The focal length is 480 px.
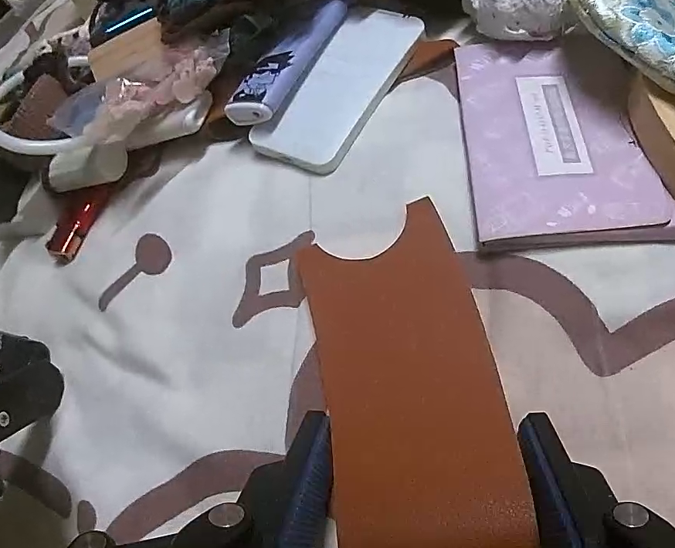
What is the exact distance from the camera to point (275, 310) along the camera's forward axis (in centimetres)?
14.5

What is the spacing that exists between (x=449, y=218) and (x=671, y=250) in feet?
0.230

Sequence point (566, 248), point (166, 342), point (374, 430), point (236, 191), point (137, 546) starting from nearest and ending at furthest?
point (137, 546)
point (374, 430)
point (566, 248)
point (166, 342)
point (236, 191)

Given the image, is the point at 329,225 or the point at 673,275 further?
the point at 329,225

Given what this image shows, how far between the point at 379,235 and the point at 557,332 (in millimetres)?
61

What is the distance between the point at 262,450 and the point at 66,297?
0.371 ft

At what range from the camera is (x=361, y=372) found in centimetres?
11.7

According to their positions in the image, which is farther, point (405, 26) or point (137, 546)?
point (405, 26)

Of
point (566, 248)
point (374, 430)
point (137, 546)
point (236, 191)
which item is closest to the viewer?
point (137, 546)

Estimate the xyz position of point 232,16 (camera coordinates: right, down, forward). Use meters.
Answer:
(-0.046, -0.101, 0.166)

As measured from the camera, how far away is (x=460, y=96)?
0.161 meters

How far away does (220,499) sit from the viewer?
120 mm

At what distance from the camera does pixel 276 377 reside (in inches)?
5.29

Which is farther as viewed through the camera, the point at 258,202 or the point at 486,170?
the point at 258,202

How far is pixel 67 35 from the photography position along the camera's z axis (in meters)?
0.210

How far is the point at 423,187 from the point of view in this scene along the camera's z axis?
0.497ft

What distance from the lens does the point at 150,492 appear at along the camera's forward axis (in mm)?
126

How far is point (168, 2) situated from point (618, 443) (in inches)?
9.20

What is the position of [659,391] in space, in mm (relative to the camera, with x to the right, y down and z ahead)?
(83, 31, 101)

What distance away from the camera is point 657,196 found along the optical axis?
0.392 ft

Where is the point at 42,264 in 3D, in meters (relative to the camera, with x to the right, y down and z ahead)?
(-0.140, -0.007, 0.193)

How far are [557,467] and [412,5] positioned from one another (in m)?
0.194

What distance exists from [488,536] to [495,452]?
1.9cm
